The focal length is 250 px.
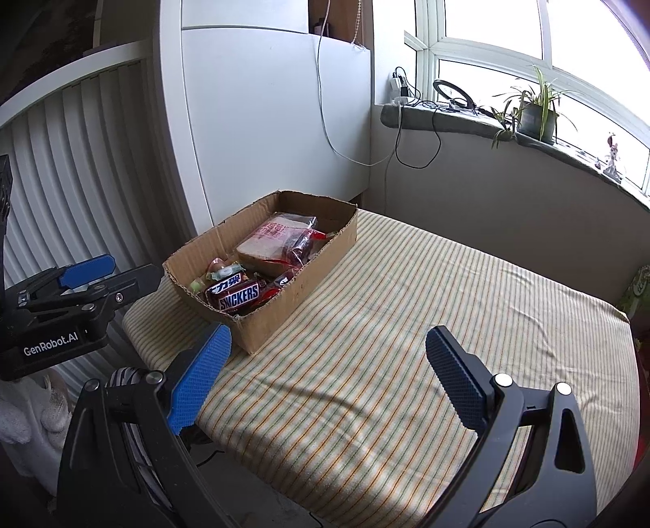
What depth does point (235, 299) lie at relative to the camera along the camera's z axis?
0.27 m

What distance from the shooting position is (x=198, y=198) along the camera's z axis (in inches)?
14.81

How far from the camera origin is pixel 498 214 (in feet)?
2.09

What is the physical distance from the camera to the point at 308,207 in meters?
0.43

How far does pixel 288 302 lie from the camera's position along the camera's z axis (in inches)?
10.49

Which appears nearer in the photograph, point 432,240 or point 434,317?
point 434,317

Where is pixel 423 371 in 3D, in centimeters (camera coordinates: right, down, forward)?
(10.1, 11.9, 22.5)

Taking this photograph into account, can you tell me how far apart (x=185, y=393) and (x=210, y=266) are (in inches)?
12.06

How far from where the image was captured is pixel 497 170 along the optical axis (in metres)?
0.58

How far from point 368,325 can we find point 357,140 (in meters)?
0.64

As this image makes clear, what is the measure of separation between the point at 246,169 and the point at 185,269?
23.7cm

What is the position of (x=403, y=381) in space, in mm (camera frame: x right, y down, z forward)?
(77, 125, 218)

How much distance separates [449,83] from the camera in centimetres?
93.6

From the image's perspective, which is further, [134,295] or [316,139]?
[316,139]

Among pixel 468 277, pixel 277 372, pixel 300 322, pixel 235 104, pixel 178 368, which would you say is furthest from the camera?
pixel 235 104

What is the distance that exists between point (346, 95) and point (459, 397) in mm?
736

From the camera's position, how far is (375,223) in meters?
0.45
